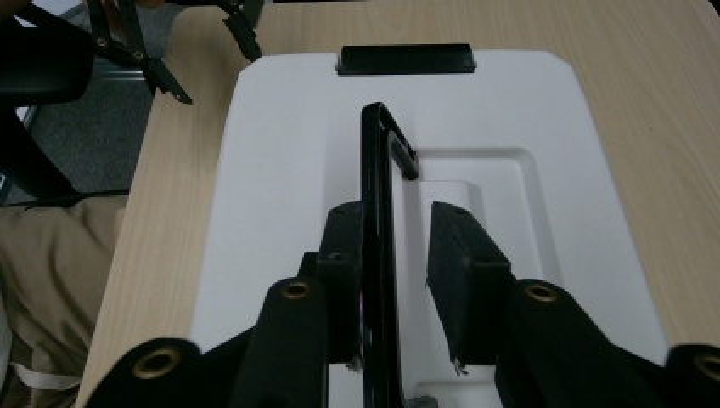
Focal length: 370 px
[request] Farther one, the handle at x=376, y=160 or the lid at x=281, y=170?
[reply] lid
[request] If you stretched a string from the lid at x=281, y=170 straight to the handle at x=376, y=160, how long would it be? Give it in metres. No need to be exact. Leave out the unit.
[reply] 0.07
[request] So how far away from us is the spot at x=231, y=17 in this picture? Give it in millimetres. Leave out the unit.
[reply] 292
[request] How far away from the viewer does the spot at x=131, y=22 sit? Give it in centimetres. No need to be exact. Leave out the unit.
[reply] 26
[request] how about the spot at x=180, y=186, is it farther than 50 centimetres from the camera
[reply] No.
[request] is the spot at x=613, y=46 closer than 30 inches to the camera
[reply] Yes.
